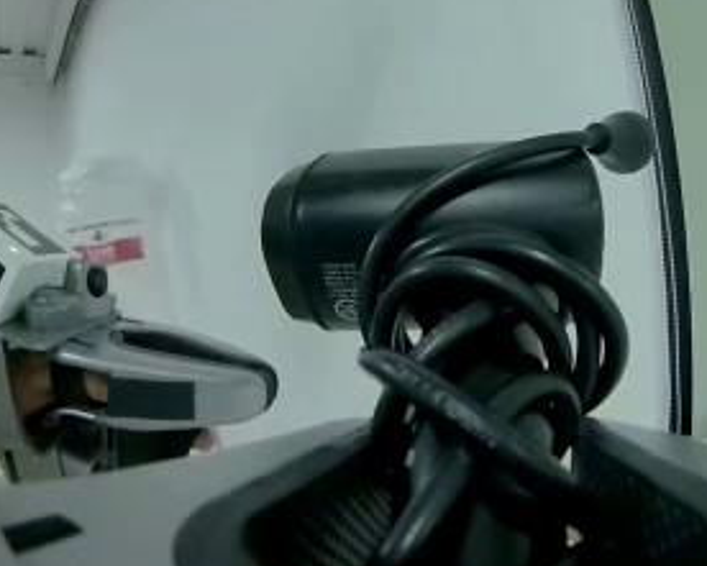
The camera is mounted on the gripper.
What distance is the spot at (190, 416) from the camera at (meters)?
about 0.191 m
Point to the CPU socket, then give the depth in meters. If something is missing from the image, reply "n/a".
n/a
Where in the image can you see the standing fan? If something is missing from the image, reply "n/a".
n/a
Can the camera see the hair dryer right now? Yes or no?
yes
